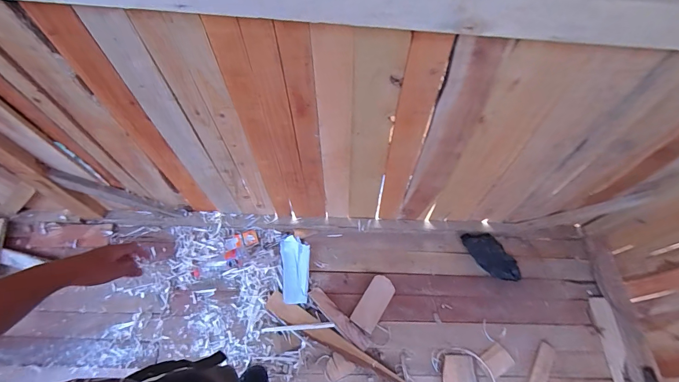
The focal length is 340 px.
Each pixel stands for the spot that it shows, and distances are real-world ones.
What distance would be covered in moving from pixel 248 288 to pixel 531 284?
3.685ft

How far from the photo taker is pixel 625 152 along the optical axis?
3.357ft

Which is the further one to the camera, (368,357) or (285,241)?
(285,241)

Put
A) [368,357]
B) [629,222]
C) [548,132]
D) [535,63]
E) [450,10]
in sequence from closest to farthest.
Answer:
1. [450,10]
2. [535,63]
3. [548,132]
4. [368,357]
5. [629,222]

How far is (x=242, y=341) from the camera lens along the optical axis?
121.5 cm

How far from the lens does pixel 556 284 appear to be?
4.570 feet

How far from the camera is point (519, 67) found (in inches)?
29.60

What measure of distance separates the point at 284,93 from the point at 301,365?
91.7 centimetres

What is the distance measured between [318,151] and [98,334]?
1.001m

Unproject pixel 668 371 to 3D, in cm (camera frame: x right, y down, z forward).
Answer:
(113.5, 62.2, 118.0)

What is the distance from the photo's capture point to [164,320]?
1.230 meters

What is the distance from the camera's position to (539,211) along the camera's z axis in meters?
1.369

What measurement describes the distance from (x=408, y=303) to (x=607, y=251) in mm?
870

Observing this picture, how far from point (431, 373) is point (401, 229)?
1.764 feet

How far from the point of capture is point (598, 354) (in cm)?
128.2

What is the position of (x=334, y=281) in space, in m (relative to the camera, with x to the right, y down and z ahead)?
(-0.020, 0.355, 1.339)

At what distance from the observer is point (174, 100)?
0.838 m

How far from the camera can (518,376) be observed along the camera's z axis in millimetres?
1217

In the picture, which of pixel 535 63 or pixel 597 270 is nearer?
pixel 535 63

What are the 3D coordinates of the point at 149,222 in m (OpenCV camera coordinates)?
(-0.745, 0.121, 1.345)

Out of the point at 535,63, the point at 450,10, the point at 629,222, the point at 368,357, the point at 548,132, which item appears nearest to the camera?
the point at 450,10

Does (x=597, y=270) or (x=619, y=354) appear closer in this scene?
(x=619, y=354)

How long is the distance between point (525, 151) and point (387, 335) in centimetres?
78.7
